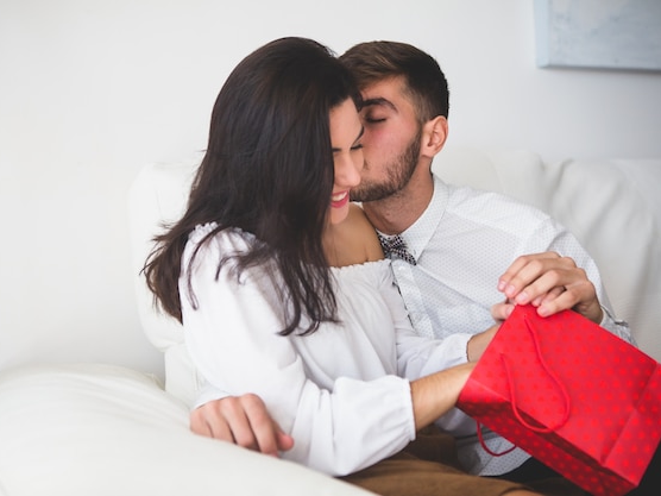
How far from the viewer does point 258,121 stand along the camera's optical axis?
38.9 inches

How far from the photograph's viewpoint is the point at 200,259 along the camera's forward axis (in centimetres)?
100

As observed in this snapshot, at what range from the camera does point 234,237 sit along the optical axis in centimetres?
103

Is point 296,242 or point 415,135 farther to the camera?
point 415,135

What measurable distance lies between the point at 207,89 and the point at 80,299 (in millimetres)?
522

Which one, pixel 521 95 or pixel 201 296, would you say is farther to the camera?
pixel 521 95

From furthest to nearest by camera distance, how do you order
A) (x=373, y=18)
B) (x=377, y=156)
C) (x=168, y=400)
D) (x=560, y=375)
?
(x=373, y=18)
(x=377, y=156)
(x=168, y=400)
(x=560, y=375)

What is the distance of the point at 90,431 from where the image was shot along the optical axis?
0.90m

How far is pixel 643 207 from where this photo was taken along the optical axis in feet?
5.93

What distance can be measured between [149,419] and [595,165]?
4.33 ft

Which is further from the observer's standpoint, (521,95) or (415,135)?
(521,95)

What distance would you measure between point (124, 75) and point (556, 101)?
1.26m

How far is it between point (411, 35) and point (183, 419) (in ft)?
4.14

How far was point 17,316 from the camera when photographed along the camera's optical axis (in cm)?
147

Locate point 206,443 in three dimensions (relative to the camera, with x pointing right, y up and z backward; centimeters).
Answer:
(-14, -22, -85)

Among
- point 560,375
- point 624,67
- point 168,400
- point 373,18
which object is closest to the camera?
point 560,375

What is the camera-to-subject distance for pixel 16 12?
4.71 ft

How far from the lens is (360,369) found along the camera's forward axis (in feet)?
3.57

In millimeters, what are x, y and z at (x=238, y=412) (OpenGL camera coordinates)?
(-109, -195, -892)

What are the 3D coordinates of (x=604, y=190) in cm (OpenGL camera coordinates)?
(65, 14, -180)

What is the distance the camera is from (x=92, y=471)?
79 cm

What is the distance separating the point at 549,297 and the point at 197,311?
1.61ft

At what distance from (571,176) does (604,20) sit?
66cm
